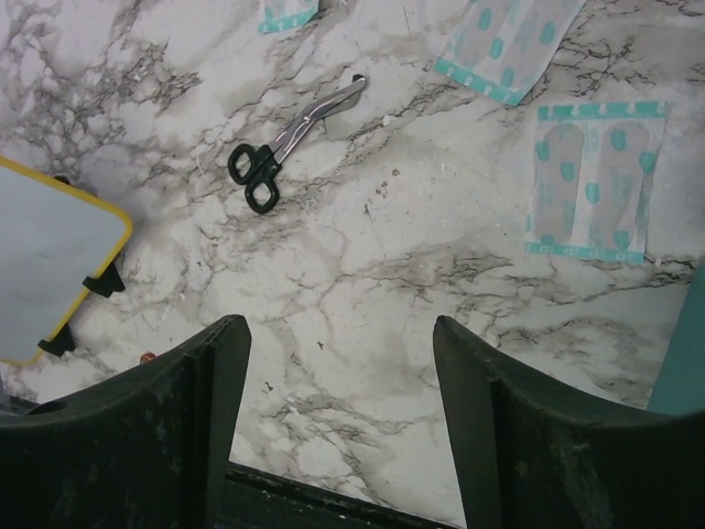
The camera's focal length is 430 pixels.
What size is the teal-printed plaster packet seen at <596, 149> along its longest edge, in cm? Tell me briefly.

8.8 centimeters.

